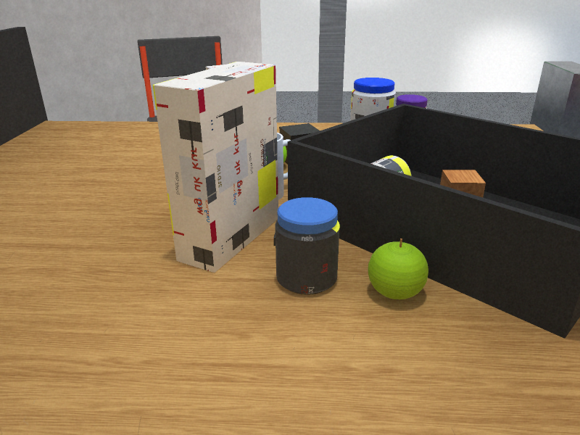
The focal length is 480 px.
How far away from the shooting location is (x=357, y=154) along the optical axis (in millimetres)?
809

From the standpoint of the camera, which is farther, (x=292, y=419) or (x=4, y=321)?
(x=4, y=321)

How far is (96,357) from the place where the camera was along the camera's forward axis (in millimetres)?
473

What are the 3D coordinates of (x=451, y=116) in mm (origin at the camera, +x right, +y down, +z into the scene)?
(272, -171, 810)

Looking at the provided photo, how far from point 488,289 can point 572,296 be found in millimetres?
85

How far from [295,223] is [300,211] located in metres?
0.027

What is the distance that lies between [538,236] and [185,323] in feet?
1.226

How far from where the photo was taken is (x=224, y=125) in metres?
0.555

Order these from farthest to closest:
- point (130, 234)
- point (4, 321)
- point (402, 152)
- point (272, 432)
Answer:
1. point (402, 152)
2. point (130, 234)
3. point (4, 321)
4. point (272, 432)

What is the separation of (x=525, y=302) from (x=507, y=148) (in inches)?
13.19

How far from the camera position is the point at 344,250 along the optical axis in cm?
65.0

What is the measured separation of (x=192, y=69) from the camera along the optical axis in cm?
253.9

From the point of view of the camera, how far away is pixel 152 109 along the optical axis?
2551mm

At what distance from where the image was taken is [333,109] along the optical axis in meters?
2.424

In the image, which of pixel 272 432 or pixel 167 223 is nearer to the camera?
pixel 272 432

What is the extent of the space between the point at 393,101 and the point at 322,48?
1.513m

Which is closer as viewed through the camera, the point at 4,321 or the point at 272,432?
the point at 272,432

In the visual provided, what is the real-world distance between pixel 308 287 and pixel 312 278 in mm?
14

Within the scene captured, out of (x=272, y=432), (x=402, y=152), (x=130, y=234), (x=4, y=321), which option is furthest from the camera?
(x=402, y=152)

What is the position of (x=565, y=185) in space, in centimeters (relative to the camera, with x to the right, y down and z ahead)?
(41.3, -4.8, 71.8)

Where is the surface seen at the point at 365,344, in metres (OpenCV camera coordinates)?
(0.077, 0.129, 0.486)

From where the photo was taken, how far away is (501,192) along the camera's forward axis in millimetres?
792

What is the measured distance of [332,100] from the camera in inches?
94.61
